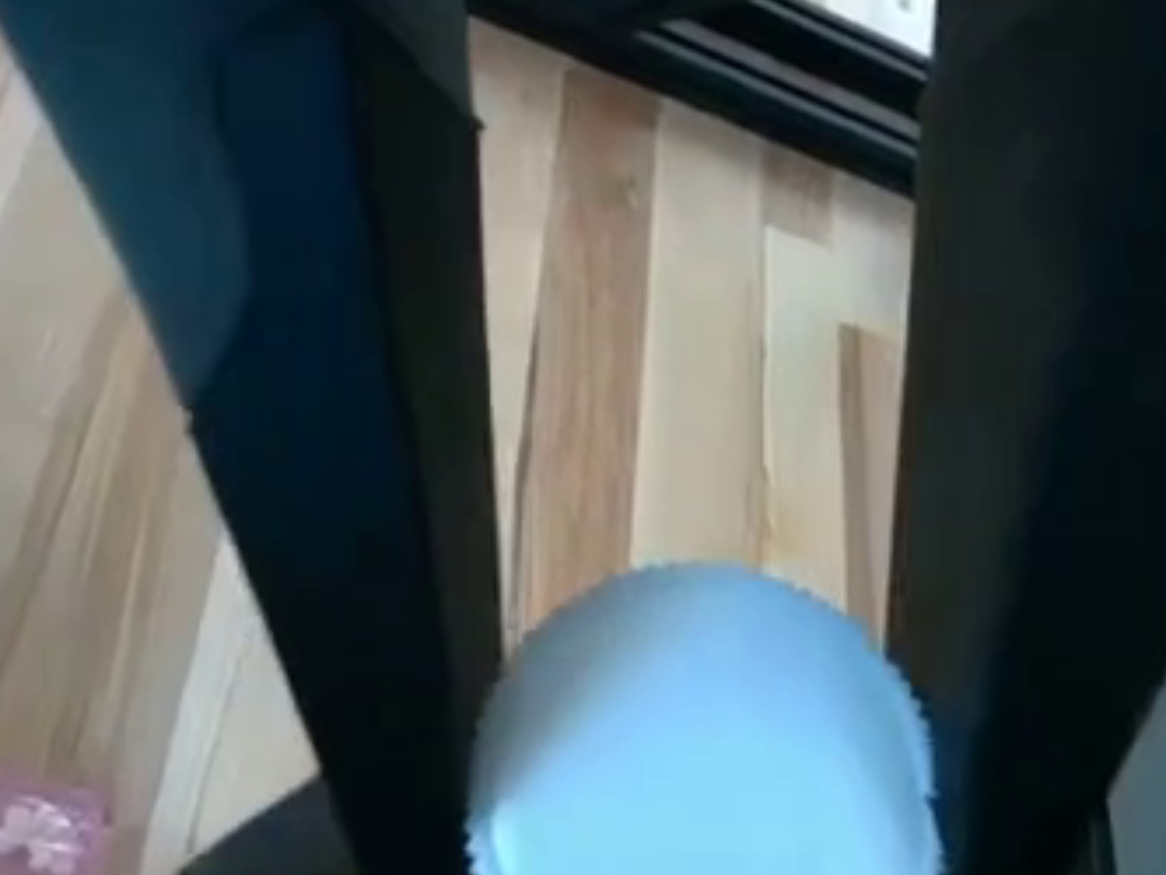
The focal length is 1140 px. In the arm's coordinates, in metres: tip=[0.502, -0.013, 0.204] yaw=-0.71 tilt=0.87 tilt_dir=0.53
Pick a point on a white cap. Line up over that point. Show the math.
White cap: at (702, 817)
Spot straight below the gripper: (630, 794)
Error right in the picture: about -0.015 m (measured in the arm's xy plane; from this camera angle, the point appears right of the landing spot)
Error up in the picture: about -0.014 m
Picture right, in the arm's axes = (cos(yaw), sin(yaw)) = (cos(-0.71), sin(-0.71)) = (0.758, -0.652)
Picture up, in the arm's axes = (-sin(yaw), cos(yaw)) = (0.652, 0.758)
Move = error right * picture right + error up * picture up = -0.015 * (0.758, -0.652) + (-0.014) * (0.652, 0.758) = (-0.020, -0.001) m
Target = tip + move = (0.502, -0.013) + (-0.020, -0.001) = (0.482, -0.014) m
Distance to move = sqrt((-0.020)^2 + (-0.001)^2) = 0.02002 m
Lined up before moving (within 0.02 m)? 0.02002 >= 0.02, so no
